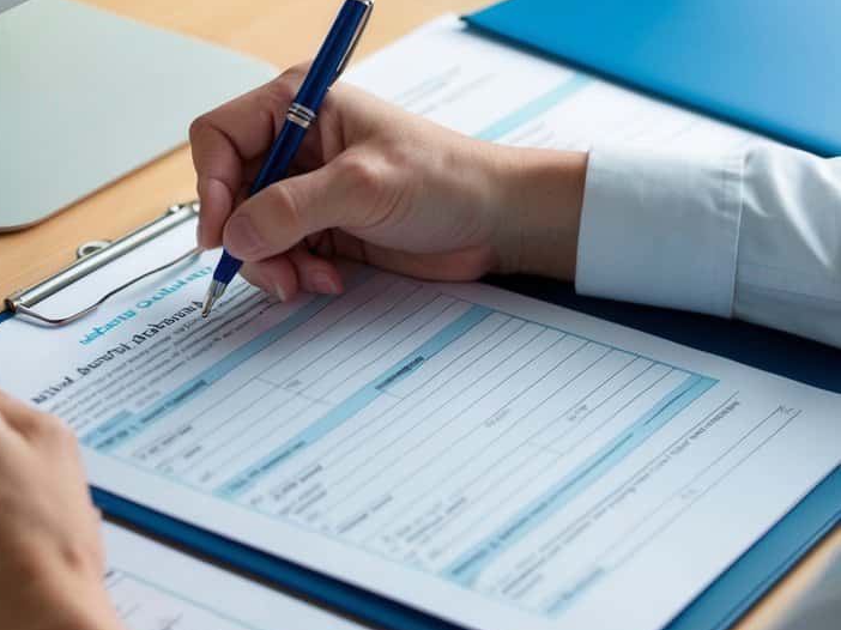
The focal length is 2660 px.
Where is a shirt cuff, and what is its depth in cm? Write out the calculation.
Location: (660, 230)
Edges: (584, 205), (737, 255)
Apparent size = √((737 - 584)² + (255 - 205)²) = 161 px
Actual size ≈ 5.6 cm
Depth = focal length · actual size / apparent size = 2660 · 5.6 / 161 = 92.5 cm
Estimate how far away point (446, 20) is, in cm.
110.9
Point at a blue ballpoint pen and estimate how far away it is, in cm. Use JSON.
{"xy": [306, 109], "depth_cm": 94.3}
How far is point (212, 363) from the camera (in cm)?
89.6
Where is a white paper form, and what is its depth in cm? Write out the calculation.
Location: (528, 97)
Edges: (365, 60), (767, 141)
Apparent size = √((767 - 365)² + (141 - 60)²) = 410 px
Actual size ≈ 16.1 cm
Depth = focal length · actual size / apparent size = 2660 · 16.1 / 410 = 104.5 cm
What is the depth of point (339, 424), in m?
0.862
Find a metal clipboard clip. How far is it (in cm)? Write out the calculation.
Location: (96, 262)
Edges: (12, 315), (199, 211)
Apparent size = √((199 - 12)² + (315 - 211)²) = 214 px
Actual size ≈ 7.6 cm
Depth = focal length · actual size / apparent size = 2660 · 7.6 / 214 = 94.5 cm
